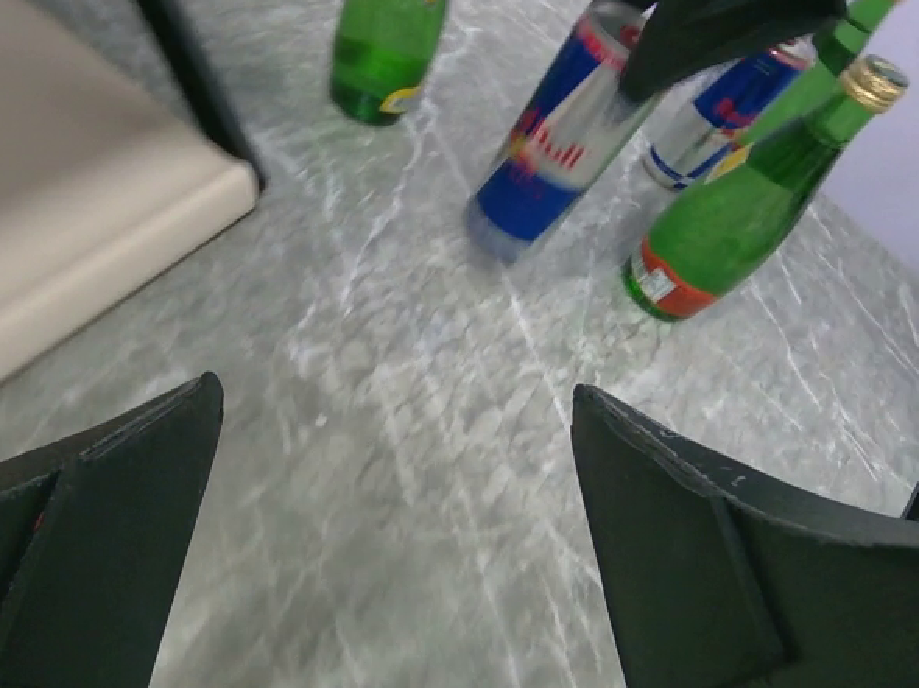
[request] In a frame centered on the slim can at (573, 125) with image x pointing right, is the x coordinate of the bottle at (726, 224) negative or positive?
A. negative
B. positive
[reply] B.
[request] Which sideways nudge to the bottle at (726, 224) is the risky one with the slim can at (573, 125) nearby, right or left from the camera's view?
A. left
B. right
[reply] A.
